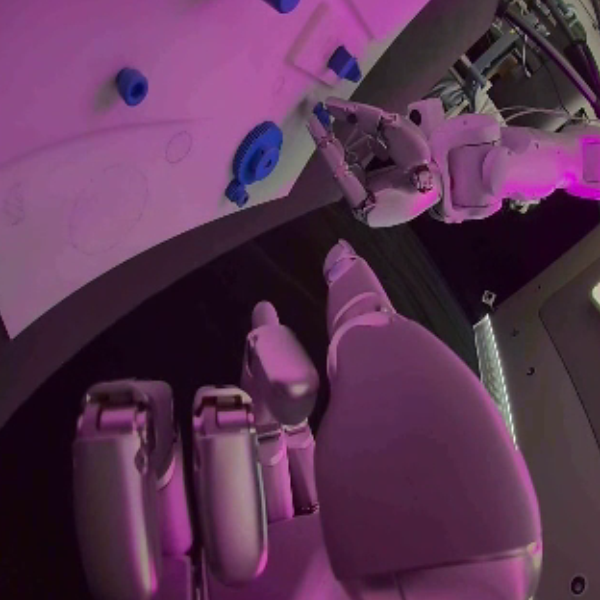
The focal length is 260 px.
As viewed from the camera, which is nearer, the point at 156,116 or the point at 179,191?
the point at 156,116

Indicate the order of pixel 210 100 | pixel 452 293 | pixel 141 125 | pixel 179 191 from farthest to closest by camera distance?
pixel 452 293
pixel 179 191
pixel 210 100
pixel 141 125

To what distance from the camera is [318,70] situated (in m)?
0.231

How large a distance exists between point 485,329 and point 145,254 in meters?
3.522

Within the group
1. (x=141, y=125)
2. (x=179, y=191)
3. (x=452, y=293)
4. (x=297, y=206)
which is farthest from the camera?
(x=452, y=293)

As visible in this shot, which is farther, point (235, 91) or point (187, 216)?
point (187, 216)

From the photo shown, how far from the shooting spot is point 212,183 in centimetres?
25.2

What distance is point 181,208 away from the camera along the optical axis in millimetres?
238

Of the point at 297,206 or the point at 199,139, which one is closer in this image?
the point at 199,139

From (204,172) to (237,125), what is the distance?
4.4 cm

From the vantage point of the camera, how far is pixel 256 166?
26.2 cm

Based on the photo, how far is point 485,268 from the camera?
263.2 centimetres

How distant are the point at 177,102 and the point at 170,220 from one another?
4.02 inches

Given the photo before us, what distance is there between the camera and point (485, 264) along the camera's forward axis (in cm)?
261.8

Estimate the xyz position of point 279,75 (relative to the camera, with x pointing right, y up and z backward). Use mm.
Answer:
(-22, 161, -208)

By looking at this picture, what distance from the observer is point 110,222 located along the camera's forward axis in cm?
17.1

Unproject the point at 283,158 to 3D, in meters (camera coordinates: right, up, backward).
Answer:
(-0.024, 0.153, -0.338)

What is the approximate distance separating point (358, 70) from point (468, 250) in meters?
3.045

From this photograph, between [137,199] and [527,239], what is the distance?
350.7 centimetres

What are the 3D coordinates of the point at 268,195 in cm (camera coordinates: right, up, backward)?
(-4.8, 12.5, -38.2)

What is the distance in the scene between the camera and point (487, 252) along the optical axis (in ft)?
8.386

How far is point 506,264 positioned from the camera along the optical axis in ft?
8.230

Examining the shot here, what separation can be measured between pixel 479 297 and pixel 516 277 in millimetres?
525
